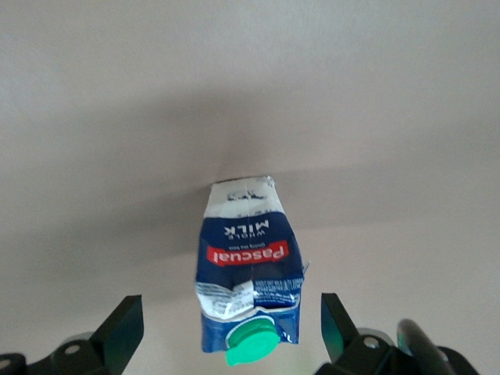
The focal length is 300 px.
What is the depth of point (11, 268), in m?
0.399
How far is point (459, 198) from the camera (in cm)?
37.5
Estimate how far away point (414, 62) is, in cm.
31.3
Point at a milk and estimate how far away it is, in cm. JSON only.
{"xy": [246, 266], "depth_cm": 19.4}
